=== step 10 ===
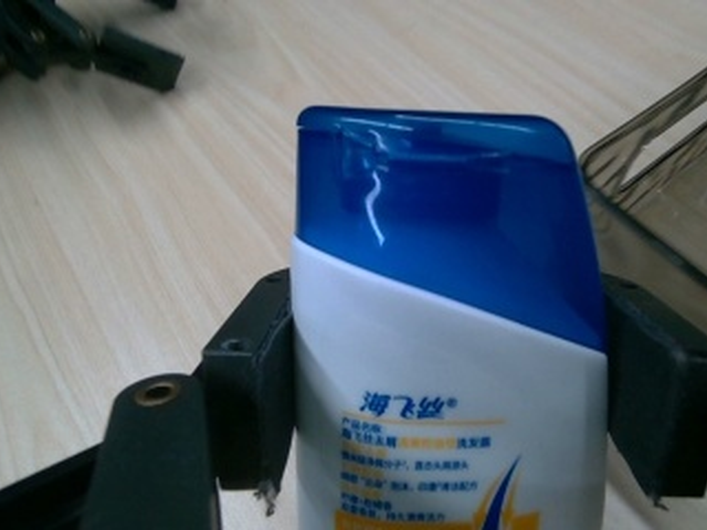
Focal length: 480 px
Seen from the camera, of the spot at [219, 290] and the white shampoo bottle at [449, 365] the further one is the spot at [219, 290].
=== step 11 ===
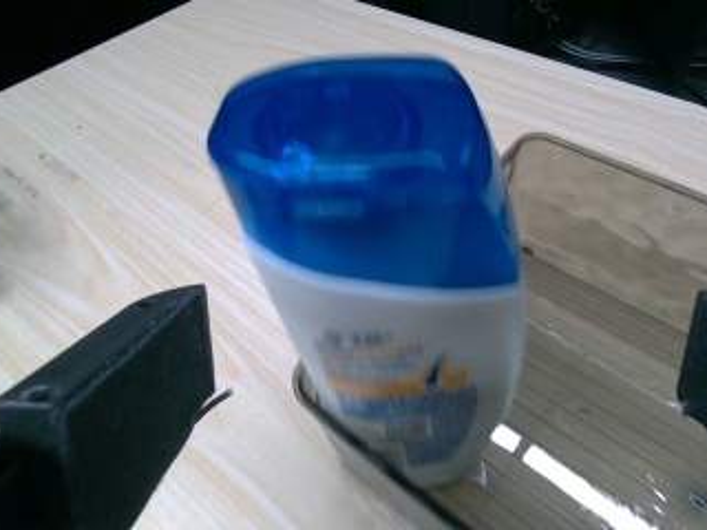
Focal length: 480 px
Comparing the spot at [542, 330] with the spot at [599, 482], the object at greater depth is the spot at [542, 330].
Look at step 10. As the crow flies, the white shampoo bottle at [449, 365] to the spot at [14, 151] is 31 cm.
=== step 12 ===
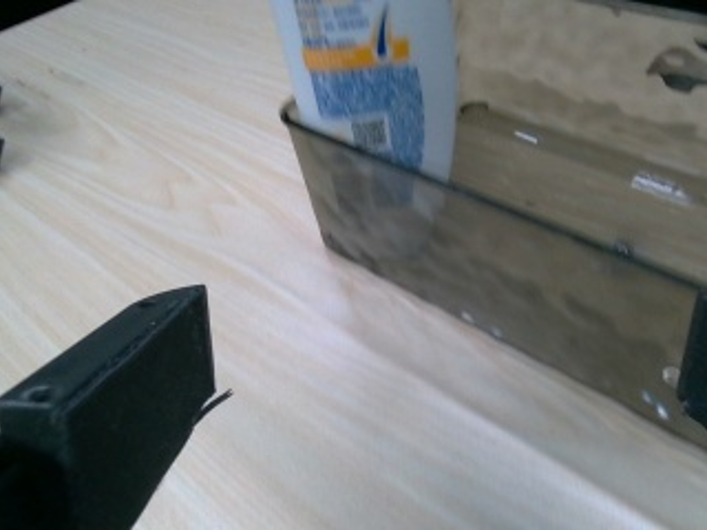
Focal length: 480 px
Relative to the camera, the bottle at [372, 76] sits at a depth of 17 cm.
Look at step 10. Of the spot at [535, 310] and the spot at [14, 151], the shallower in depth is the spot at [535, 310].
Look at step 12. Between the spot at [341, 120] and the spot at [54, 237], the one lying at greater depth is the spot at [54, 237].
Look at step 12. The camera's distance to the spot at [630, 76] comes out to 23 cm.
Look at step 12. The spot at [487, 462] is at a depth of 17 cm.
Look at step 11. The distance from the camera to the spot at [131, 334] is 7 cm.
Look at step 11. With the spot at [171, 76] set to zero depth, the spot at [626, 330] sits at -20 cm.
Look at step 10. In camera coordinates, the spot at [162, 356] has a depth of 21 cm.
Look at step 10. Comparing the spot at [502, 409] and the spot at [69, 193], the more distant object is the spot at [69, 193].
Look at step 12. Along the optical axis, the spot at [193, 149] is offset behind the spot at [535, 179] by 6 cm.
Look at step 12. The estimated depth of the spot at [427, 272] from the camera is 20 cm.
